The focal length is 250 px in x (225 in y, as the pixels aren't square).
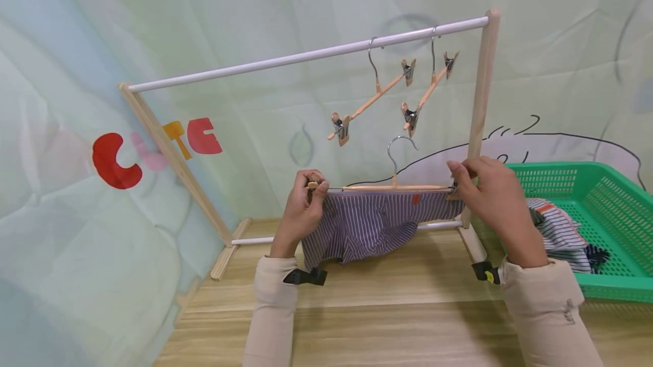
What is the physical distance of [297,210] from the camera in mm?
377

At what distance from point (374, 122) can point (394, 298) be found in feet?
1.347

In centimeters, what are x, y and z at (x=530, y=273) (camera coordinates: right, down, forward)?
(22.7, 11.7, 29.1)

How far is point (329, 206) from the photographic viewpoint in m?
0.436

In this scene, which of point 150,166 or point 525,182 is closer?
point 150,166

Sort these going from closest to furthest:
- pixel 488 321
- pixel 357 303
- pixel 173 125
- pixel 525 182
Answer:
pixel 488 321
pixel 357 303
pixel 173 125
pixel 525 182

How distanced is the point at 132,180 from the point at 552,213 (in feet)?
2.356

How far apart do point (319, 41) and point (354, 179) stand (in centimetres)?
34.9

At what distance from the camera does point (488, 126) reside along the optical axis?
570 millimetres

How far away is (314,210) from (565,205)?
612 mm

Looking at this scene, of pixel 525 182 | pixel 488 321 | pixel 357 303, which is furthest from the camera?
pixel 525 182

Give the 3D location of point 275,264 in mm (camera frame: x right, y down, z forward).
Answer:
(-87, 129, 356)

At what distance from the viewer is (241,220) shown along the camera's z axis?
2.428 ft

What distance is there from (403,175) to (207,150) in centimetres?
49.4

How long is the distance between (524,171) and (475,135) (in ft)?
0.863

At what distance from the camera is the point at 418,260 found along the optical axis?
21.01 inches

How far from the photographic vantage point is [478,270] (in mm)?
371

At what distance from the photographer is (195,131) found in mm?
583

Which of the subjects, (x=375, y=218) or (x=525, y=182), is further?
(x=525, y=182)

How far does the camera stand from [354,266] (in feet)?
1.802

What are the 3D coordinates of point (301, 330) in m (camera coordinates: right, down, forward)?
(-0.063, 0.292, 0.448)

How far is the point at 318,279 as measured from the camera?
1.295ft

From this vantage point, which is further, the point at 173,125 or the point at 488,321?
the point at 173,125
